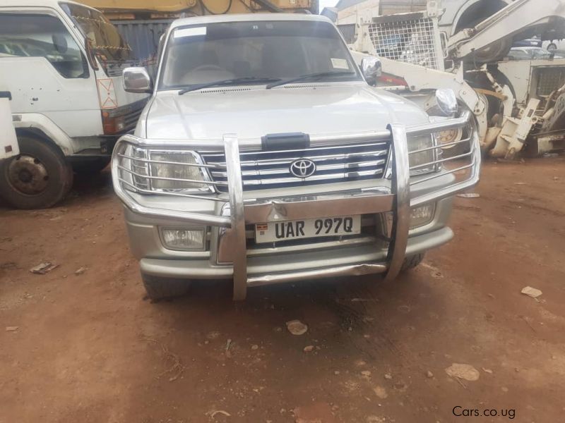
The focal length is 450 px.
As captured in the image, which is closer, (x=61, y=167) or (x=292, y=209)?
(x=292, y=209)

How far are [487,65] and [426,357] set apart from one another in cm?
691

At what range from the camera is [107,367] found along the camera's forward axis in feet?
8.12

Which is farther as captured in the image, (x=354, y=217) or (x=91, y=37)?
(x=91, y=37)

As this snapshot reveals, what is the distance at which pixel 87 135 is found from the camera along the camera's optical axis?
16.8 feet

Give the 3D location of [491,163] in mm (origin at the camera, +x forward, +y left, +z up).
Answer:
(7172, -3341, 761)

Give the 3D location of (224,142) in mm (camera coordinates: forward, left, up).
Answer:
(2143, 278, 328)

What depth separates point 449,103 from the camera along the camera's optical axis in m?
2.96

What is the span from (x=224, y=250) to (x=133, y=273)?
5.44 feet

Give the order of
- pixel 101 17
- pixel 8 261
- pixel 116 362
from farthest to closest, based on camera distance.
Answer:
pixel 101 17 > pixel 8 261 > pixel 116 362

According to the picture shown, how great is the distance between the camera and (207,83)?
11.2ft

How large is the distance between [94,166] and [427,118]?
513 cm

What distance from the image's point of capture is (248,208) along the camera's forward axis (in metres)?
2.09

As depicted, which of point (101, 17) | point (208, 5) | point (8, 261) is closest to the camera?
point (8, 261)

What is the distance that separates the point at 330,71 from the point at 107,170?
5.02m

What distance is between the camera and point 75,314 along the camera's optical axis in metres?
3.03

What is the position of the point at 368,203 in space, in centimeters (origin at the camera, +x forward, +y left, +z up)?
(219, -42, 4)

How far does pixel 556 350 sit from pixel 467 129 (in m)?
1.36

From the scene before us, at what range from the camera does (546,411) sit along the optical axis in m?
2.07

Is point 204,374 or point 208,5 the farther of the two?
point 208,5

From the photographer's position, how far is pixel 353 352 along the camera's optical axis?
2535 millimetres

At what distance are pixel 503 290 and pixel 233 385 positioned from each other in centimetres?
202

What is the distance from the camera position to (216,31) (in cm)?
373
